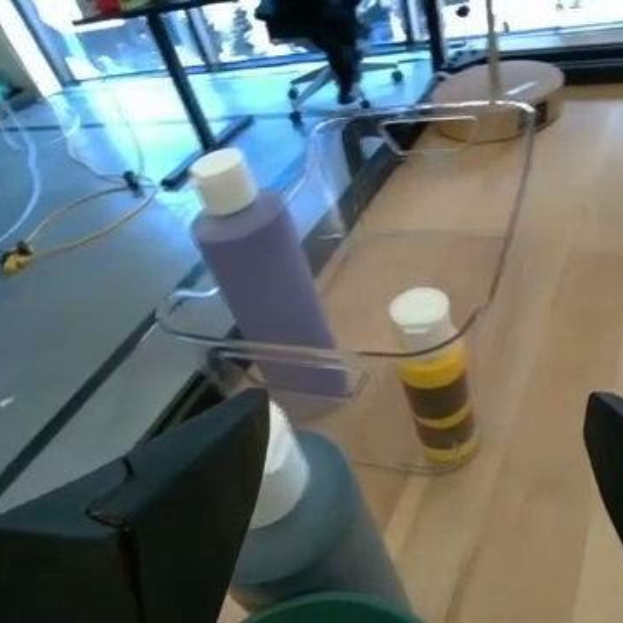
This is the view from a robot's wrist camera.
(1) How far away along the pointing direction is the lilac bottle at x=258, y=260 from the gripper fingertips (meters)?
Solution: 0.17
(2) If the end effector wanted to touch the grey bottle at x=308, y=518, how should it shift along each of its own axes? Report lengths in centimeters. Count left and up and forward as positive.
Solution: 3, -5, 2
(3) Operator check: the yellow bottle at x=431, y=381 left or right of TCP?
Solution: right
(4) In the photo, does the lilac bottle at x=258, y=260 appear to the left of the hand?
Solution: Yes.
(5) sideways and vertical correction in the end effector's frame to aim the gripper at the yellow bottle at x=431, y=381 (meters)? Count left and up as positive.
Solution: -0.02, -0.06
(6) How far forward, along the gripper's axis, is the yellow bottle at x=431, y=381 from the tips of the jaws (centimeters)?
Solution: 14
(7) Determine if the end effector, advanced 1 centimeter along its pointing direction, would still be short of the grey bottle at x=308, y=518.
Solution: Yes.
